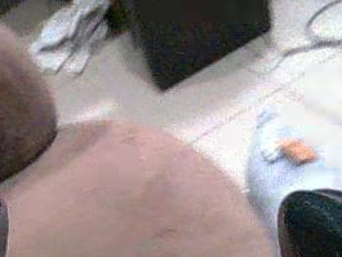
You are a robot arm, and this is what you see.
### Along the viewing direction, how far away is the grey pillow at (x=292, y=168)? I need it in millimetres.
About 654 millimetres.

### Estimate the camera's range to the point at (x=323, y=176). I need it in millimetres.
635 millimetres.

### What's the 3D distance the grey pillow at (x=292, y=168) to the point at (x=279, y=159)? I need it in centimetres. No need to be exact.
Roughly 2 centimetres in a straight line.

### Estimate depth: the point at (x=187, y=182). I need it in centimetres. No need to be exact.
It's 65 centimetres away.

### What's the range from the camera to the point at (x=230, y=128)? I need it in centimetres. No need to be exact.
About 127 centimetres.

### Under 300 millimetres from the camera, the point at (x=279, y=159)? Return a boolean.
false

